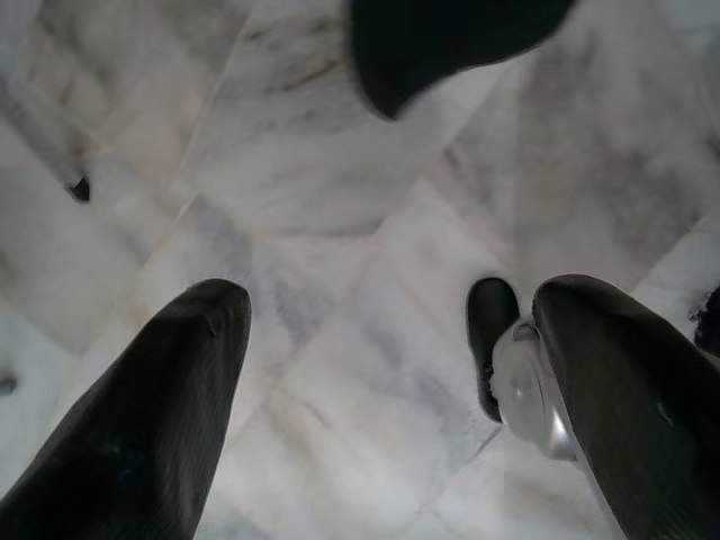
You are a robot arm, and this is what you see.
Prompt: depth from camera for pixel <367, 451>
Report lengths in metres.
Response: about 0.666m

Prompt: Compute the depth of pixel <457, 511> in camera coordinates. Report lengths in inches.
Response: about 25.7in

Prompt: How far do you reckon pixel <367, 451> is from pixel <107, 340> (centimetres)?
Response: about 44.4cm

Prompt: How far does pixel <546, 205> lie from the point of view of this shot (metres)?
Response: about 0.609m

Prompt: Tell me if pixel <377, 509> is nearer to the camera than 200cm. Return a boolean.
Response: true

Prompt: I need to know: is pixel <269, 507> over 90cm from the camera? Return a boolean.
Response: false

